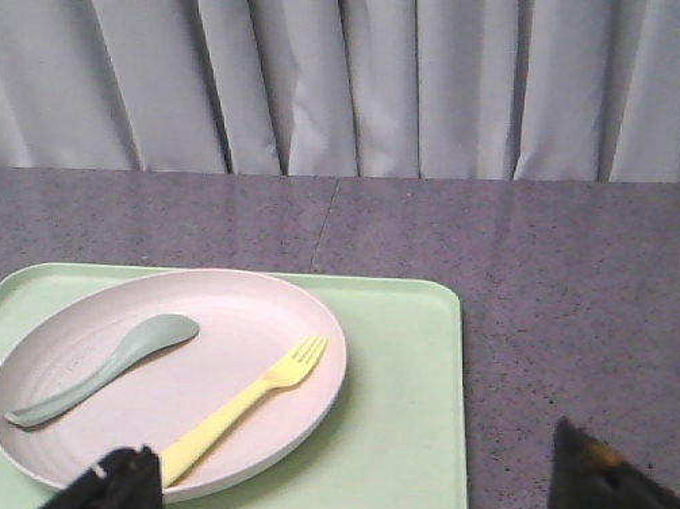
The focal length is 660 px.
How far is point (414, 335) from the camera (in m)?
0.49
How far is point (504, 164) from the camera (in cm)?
71.6
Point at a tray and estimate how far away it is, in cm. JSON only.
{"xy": [371, 496], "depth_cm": 36.9}
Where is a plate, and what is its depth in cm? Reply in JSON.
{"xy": [253, 316], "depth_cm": 50.4}
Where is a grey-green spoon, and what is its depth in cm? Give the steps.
Pixel: (160, 331)
Opposite edges: (9, 422), (188, 317)
Span in pixels = sqrt((188 - 9)**2 + (422 - 317)**2) = 208 px
Physical span ~ 13.7 cm
Depth = focal length * physical span / span in pixels = 660 * 13.7 / 208 = 43.5 cm
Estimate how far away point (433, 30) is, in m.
0.65
